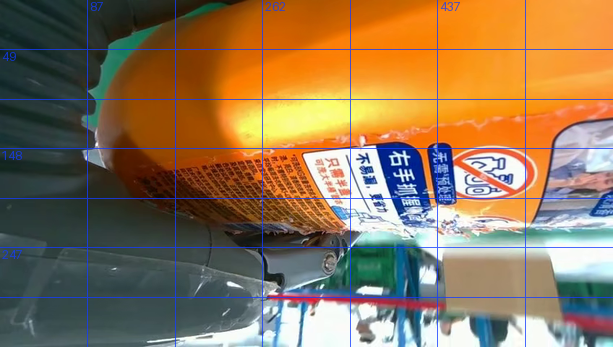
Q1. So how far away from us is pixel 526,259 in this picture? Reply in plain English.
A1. Close to 614 mm.

